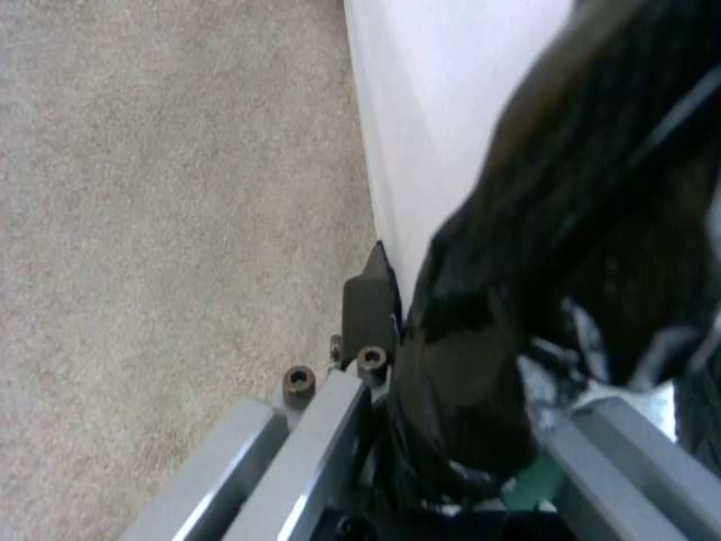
For this image, is the camera closer to the spot at column 312, row 54 or not, when compared with the spot at column 189, row 69?
Answer:
No
For this image, is the camera closer to the spot at column 152, row 359 or not, when compared with the spot at column 276, row 482?
Answer:
No
For this image, is the camera closer to the spot at column 463, row 358 or not, when compared with the spot at column 116, row 194?
Answer:
Yes
Straight-line distance, the spot at column 152, row 359 to the spot at column 189, row 69 in centimeters? Leave out the unit.
Answer:
18.6
dist the spot at column 276, row 482 to the spot at column 463, row 358 in centimeters? Leave out the unit.
Answer:
3.8
Compute the norm of the vector from the spot at column 312, row 54 to the spot at column 116, row 194. Measure in centimeters. Leave out the unit.
Answer:
20.2
what is distance of the spot at column 78, row 276 to the camera
Measure in centimeters. Leave out the unit.
Answer:
27.5
